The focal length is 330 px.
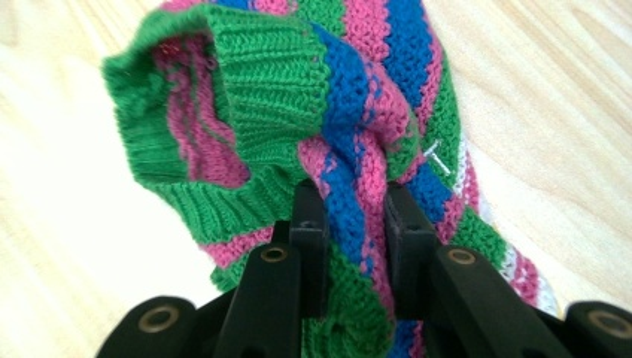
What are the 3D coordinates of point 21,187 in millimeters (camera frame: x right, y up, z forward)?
(-123, -4, 135)

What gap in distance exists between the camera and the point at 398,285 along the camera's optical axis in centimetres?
7.6

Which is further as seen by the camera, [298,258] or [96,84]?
[96,84]

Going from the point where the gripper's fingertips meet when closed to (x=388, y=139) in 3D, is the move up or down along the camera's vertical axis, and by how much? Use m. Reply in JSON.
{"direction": "up", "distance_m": 0.017}

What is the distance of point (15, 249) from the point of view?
132 mm

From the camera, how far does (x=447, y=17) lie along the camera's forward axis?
133 millimetres

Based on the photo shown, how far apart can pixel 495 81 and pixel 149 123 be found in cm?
13.3

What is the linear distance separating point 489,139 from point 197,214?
4.42 inches

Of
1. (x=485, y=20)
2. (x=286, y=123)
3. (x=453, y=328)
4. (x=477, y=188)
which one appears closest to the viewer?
(x=453, y=328)

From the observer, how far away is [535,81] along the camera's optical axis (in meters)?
0.13

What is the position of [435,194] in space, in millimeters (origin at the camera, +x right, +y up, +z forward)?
(36, -5, 97)

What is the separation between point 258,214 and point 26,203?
0.346 ft

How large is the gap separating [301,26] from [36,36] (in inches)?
5.29

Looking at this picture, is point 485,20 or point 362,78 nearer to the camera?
point 362,78

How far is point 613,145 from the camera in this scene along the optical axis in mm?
125

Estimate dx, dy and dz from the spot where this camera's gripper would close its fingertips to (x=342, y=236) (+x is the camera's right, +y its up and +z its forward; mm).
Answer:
(-2, -8, -33)

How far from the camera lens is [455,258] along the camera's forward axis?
0.07 meters

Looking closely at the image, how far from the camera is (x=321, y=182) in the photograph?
0.09m

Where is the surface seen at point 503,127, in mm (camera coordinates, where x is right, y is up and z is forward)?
(74, 20, 128)

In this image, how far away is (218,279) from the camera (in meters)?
0.10

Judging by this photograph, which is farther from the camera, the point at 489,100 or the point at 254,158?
the point at 489,100

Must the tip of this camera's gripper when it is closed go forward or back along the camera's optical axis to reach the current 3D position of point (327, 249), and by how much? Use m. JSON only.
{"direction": "back", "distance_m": 0.035}

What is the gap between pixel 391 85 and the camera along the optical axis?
0.08 metres

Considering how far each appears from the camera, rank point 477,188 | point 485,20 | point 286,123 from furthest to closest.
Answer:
point 485,20 → point 477,188 → point 286,123

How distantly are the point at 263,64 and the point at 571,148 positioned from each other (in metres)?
0.12

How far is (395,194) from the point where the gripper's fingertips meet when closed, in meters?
0.03

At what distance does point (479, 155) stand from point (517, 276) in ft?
0.17
